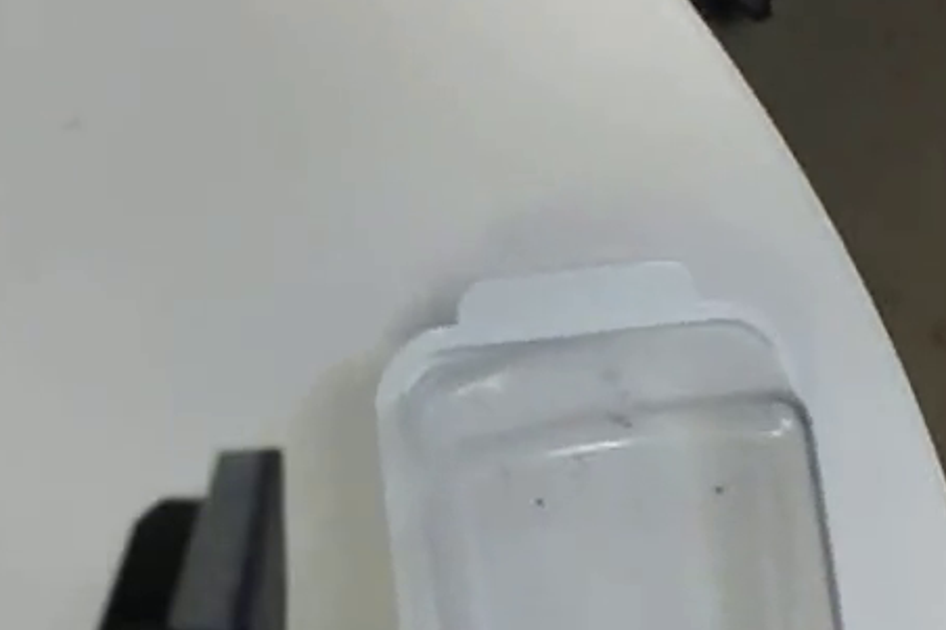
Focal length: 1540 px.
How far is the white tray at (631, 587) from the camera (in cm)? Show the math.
Physical size ≈ 11.0 cm
Edge pixels: (397, 597), (827, 547)
Apparent size = √((827 − 397)² + (597 − 547)²) = 433 px
Distance from the camera = focal length × physical size ÷ apparent size = 1540 × 11.0 ÷ 433 = 39.1 cm
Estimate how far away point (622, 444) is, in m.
0.387
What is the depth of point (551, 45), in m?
0.378
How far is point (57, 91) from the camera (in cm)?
37.7
